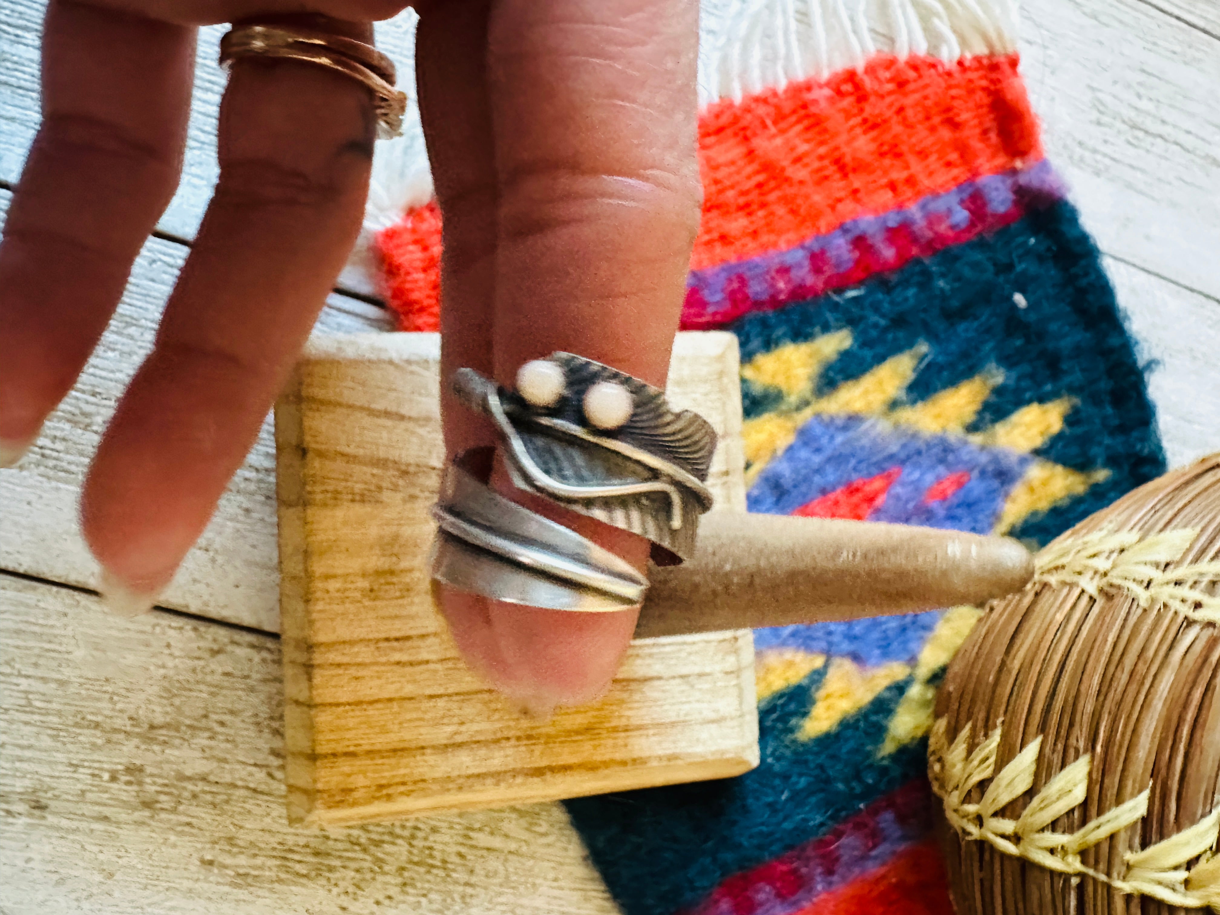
> What's the grasp width for the silver feather ring located at (x=577, y=472)? Measure in mm. Leave out the unit.
26
> Quick one: is the wooden display block under 90 mm wide? Reply YES or NO.
YES
> how long is the copper ring located at (x=329, y=59)
Measure in mm. Leave out the unit.
22
